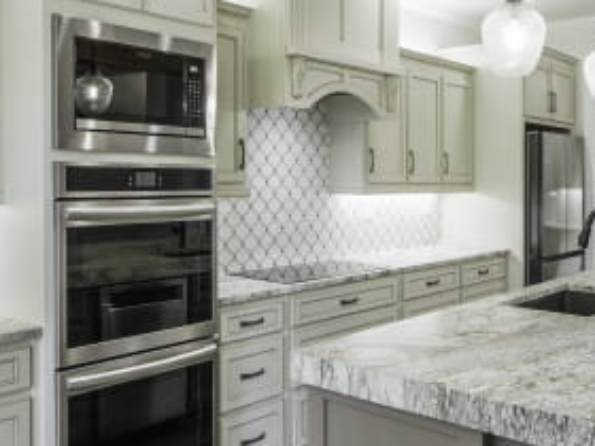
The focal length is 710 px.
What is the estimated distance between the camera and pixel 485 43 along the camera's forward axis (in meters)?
2.24

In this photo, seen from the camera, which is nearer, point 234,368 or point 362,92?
point 234,368

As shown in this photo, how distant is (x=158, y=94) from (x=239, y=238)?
122 centimetres

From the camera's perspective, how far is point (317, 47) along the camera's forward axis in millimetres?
3589

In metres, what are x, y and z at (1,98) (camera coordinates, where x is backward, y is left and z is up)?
(-2.81, 1.07, 0.46)

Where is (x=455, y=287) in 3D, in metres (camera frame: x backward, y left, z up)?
(-4.46, -1.03, -0.41)

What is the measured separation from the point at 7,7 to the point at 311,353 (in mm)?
1822

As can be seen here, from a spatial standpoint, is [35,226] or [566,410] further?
[35,226]

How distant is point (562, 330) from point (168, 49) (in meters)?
1.86

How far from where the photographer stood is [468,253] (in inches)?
183

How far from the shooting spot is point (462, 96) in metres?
4.87

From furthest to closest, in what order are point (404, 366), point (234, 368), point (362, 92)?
1. point (362, 92)
2. point (234, 368)
3. point (404, 366)

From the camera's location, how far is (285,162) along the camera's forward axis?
13.7 feet

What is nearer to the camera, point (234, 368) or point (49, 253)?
point (49, 253)

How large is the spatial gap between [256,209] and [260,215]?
0.17 ft

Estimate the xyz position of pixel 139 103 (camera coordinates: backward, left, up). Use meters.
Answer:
(-2.85, 0.59, 0.47)

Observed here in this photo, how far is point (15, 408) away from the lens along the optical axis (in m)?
2.64

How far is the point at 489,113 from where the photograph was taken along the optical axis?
488 cm

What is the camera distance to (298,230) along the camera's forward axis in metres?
4.28

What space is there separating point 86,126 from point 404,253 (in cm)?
273

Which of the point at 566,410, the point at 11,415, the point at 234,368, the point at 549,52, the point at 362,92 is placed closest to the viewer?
the point at 566,410

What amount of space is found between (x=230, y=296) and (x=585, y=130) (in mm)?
3416

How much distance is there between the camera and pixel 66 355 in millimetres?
2704
